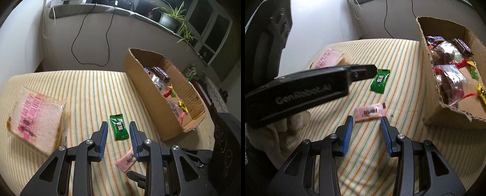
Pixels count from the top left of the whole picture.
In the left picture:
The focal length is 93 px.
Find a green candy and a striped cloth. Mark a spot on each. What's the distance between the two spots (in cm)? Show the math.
Green candy: pixel (119, 127), depth ≈ 15.6 cm
Striped cloth: pixel (90, 93), depth ≈ 18.4 cm
Offset in the image plane ≈ 8.6 cm
Depth offset = 18.4 - 15.6 = 2.8 cm
Distance = √(offset in the image plane² + depth offset²) = √(8.6² + 2.8²) = 9.0 cm
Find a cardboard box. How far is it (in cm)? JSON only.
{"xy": [140, 84], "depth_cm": 20.8}
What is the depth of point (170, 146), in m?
0.162
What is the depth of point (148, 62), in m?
0.305
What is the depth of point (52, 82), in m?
0.170
